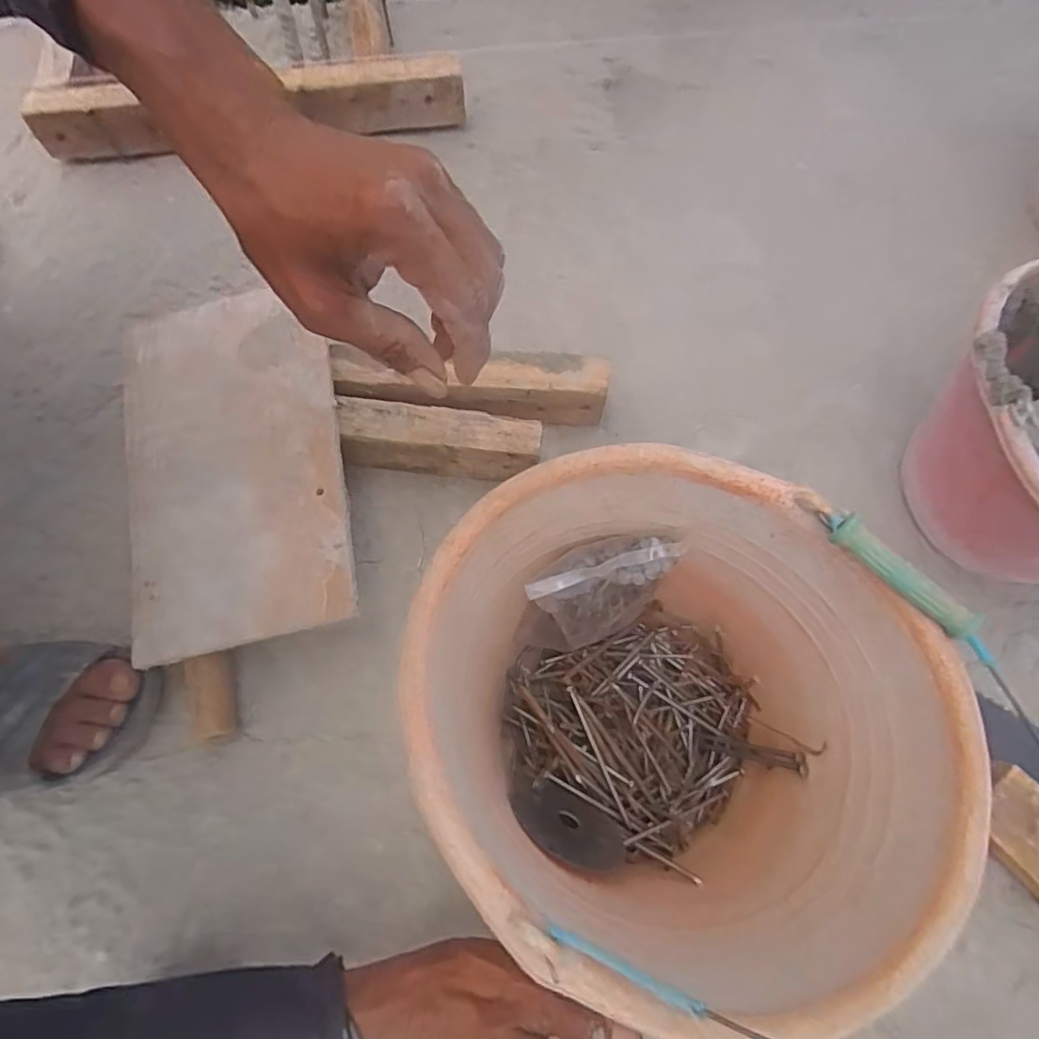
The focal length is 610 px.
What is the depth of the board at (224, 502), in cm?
49.5
